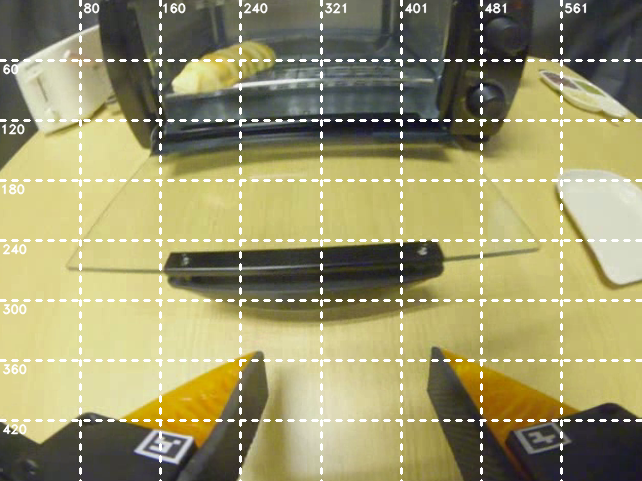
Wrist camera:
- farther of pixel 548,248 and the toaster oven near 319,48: The toaster oven near 319,48
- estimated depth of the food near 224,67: 0.216 metres
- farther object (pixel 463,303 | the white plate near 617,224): The white plate near 617,224
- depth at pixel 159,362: 0.168 metres
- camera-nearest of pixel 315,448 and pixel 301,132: Pixel 315,448
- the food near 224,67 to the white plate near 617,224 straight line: 0.363 metres
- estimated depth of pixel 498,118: 0.237 metres
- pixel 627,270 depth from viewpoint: 0.183 metres
